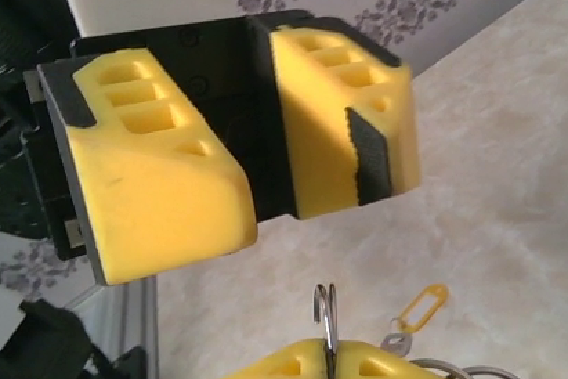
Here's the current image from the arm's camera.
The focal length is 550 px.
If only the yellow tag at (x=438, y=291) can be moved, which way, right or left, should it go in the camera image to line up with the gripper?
left
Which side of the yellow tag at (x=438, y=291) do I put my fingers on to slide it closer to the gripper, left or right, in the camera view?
right
